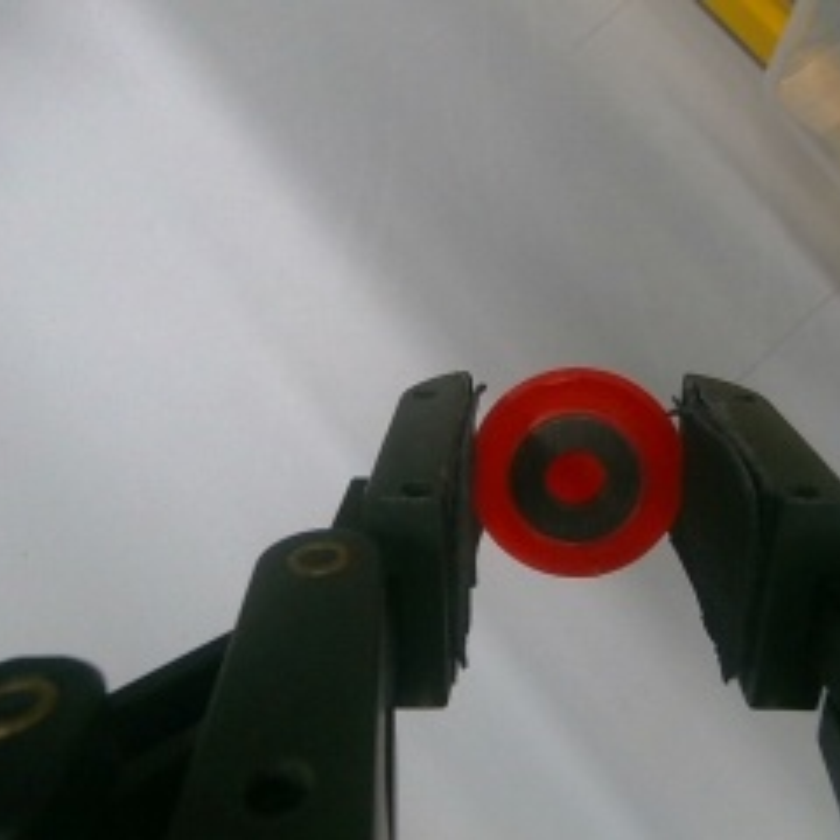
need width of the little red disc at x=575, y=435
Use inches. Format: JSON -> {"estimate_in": 0.9}
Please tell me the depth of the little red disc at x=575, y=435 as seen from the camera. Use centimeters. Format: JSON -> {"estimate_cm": 8.8}
